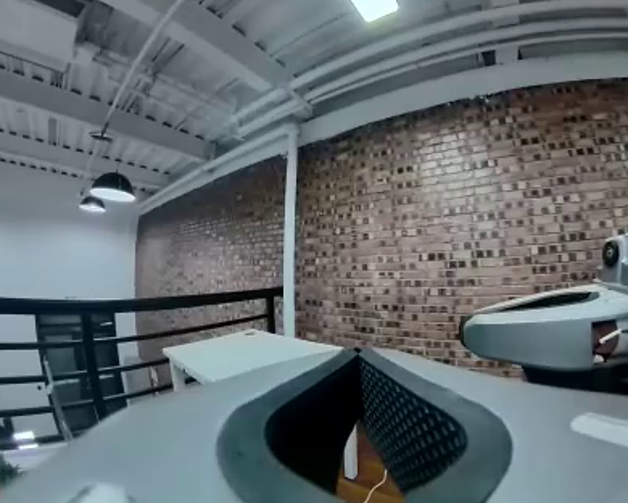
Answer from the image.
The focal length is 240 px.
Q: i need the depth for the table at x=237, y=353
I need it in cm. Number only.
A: 118.4
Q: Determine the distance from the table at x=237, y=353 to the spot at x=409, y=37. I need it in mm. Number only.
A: 2097
